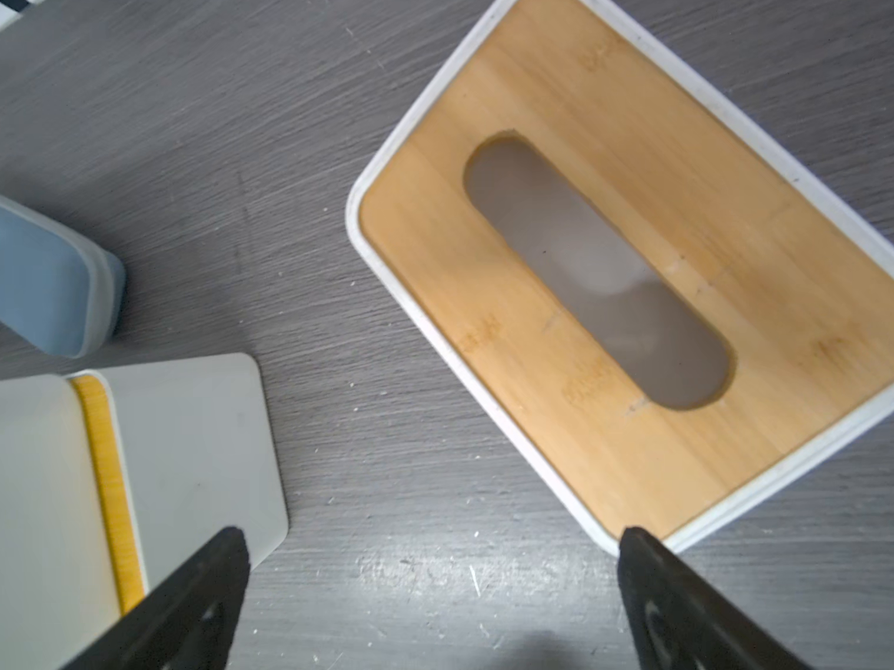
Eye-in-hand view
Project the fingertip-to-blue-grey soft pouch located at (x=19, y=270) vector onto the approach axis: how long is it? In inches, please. roughly 7.9 in
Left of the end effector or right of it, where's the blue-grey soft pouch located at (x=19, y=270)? left
